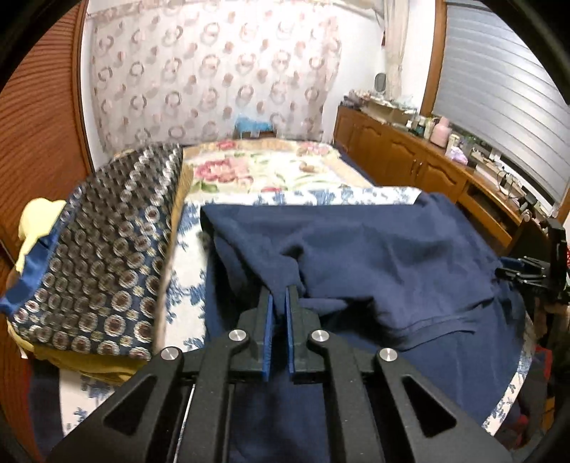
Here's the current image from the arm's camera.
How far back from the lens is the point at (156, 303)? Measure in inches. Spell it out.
Six inches.
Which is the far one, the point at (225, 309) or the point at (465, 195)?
The point at (465, 195).
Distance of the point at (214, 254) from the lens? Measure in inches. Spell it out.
Nine inches.
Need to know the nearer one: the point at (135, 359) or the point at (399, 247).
The point at (135, 359).
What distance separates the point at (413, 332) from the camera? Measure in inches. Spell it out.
Seven inches.
